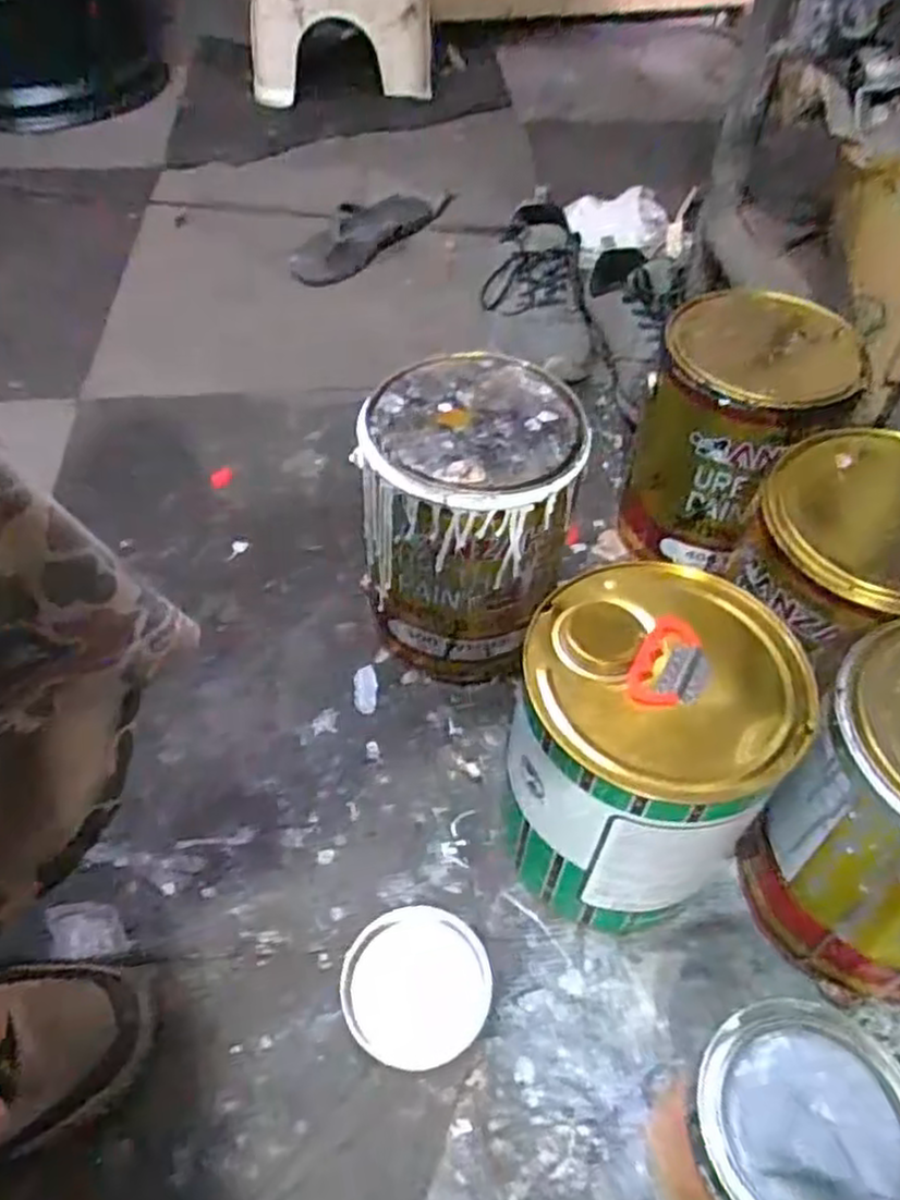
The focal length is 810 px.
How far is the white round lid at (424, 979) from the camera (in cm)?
52.2
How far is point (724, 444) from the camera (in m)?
0.634
